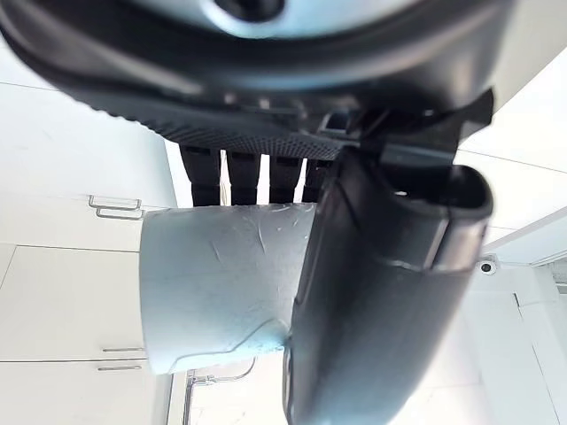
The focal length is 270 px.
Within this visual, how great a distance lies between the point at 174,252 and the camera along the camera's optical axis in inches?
3.75

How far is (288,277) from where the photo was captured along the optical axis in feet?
0.316

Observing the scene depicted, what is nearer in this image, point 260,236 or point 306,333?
point 306,333

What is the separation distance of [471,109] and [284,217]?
7.4 centimetres

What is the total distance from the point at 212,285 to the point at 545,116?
2.597ft

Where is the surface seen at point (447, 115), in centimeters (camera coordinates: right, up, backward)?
(2.9, 2.0, -5.1)

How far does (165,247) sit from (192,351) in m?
0.037

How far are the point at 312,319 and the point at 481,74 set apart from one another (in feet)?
0.190

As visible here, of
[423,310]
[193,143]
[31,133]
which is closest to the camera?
[423,310]

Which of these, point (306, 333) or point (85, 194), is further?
point (85, 194)

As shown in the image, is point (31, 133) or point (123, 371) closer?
point (31, 133)

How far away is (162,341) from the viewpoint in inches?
3.53

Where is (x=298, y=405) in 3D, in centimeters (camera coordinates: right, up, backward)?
(0.0, -4.8, -7.0)

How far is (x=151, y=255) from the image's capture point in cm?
9.4

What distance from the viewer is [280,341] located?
9.0 cm

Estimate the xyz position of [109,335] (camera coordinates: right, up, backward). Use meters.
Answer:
(-0.713, -0.428, -1.021)

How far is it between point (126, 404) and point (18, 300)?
22.84 inches

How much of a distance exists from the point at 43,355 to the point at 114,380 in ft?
0.891

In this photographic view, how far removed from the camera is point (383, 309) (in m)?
0.050

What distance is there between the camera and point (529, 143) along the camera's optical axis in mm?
659

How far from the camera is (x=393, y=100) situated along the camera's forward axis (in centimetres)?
5.1

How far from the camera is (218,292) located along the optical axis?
92mm

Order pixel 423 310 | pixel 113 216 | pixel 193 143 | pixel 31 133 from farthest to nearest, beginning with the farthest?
pixel 113 216 > pixel 31 133 > pixel 193 143 > pixel 423 310
